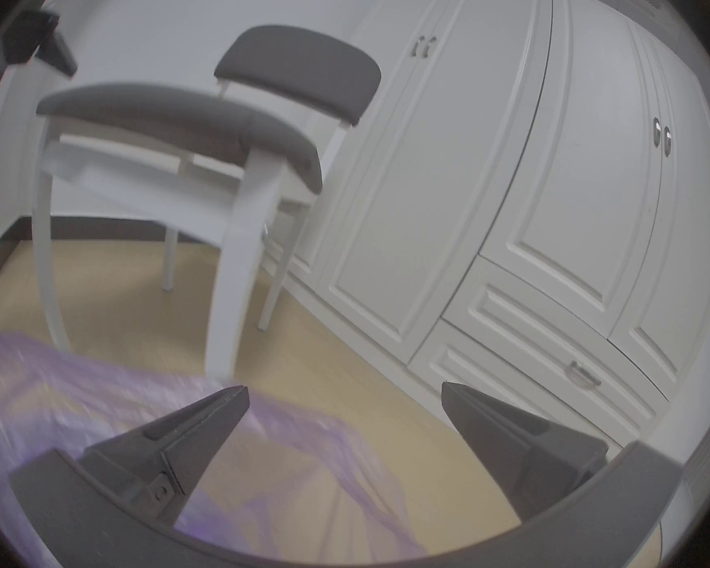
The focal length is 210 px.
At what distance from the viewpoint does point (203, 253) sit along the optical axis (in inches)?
31.49

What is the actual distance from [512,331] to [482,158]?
1.418 feet

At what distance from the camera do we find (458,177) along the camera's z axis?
48.5cm

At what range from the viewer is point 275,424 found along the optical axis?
352 mm

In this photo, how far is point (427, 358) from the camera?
22.05 inches

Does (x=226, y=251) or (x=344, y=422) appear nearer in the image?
(x=226, y=251)

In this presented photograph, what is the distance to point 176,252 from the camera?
0.70m

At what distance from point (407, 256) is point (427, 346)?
0.25m

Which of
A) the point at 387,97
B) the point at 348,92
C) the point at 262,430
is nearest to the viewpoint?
the point at 262,430

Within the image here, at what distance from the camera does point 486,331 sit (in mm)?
469

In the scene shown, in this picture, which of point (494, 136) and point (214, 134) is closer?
point (214, 134)

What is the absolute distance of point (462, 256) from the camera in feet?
1.63

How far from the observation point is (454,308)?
20.17 inches

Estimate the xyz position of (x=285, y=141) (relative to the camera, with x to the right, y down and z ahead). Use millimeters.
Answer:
(-40, -84, 106)

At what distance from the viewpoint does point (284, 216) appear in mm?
840

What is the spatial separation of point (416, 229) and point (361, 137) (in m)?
0.37

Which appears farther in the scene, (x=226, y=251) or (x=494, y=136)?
(x=494, y=136)

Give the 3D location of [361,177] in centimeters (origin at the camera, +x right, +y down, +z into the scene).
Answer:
(2.5, -33.9, 63.1)

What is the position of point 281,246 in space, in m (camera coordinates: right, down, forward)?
(-0.311, -0.161, 0.856)

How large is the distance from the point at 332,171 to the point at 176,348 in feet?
2.32

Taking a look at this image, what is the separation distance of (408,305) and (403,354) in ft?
0.48

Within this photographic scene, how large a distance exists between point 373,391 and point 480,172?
2.132ft

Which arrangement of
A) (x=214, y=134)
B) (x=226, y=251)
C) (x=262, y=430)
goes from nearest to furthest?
(x=214, y=134)
(x=226, y=251)
(x=262, y=430)
